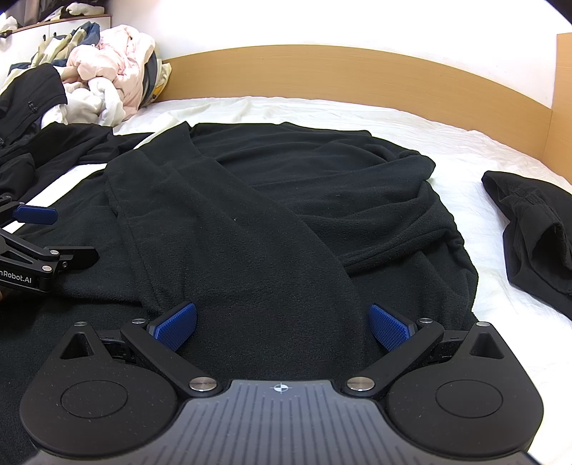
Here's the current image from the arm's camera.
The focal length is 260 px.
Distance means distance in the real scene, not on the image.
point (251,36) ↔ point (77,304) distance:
103cm
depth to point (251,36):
78cm
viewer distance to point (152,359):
6cm
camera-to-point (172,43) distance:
90cm
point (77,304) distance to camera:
14cm
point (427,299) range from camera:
13cm
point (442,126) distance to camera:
64cm
